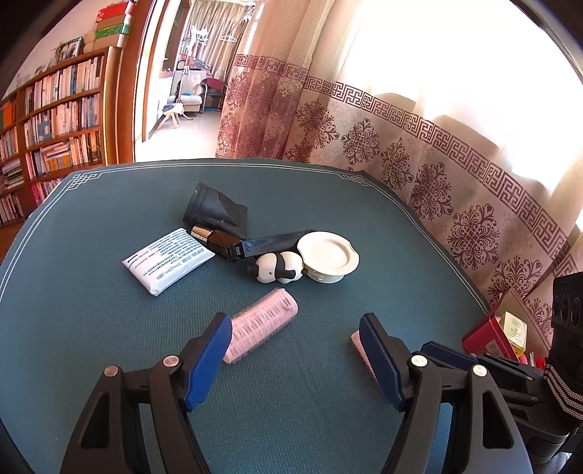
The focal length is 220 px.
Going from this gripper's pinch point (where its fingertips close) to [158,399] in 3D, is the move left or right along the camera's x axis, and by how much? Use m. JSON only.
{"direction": "left", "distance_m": 0.043}

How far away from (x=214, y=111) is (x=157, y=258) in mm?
4694

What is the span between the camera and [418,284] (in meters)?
0.277

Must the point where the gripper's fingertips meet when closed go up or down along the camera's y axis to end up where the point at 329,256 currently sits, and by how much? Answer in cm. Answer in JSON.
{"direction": "up", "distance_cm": 3.4}

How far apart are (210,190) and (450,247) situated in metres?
0.443

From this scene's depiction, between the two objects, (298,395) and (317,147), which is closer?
(298,395)

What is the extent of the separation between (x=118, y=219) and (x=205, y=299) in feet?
0.602

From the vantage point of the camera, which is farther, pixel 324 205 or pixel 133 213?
pixel 324 205

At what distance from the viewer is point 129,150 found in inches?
44.69

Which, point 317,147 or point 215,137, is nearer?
point 317,147

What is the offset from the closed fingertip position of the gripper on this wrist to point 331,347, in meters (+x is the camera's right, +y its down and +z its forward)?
(0.031, 0.044, 0.050)

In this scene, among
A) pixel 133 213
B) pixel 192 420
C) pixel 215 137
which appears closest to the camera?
pixel 192 420

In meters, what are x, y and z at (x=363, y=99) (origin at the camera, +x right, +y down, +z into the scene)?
(0.174, -0.395, 0.445)

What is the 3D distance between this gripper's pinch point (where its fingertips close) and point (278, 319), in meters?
0.045

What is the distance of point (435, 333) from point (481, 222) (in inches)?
9.54

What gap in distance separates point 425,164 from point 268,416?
1.727ft

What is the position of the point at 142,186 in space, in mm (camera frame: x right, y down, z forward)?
(-255, -117, 298)

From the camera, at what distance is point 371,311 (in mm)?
221

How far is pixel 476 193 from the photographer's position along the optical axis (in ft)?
1.012

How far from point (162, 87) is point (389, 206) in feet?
12.112

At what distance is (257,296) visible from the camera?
20.2 centimetres

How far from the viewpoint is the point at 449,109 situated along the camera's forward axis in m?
0.313

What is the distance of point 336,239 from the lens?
0.252m

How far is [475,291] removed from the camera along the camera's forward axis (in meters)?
0.312

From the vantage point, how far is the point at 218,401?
124mm

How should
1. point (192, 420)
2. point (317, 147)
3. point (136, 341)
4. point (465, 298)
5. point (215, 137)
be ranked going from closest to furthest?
point (192, 420) < point (136, 341) < point (465, 298) < point (317, 147) < point (215, 137)

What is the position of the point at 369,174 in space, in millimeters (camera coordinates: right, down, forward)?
(213, -235, 586)
